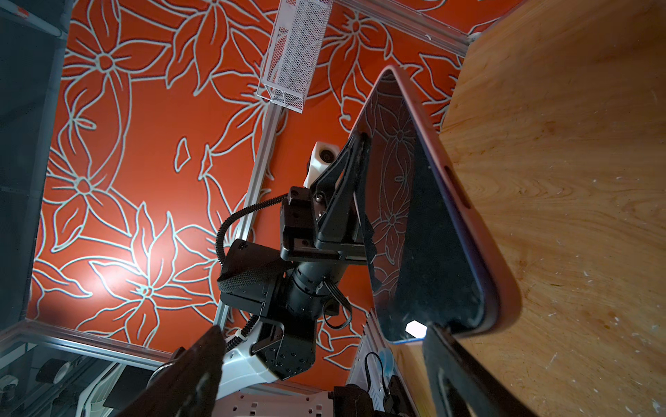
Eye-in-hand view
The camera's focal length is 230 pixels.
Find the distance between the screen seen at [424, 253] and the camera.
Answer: 0.112m.
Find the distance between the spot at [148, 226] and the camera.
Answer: 0.633m.
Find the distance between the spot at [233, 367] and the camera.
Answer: 0.307m.
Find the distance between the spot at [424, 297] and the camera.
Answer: 0.110m.
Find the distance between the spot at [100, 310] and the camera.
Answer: 0.655m.
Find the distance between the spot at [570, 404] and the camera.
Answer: 0.222m.
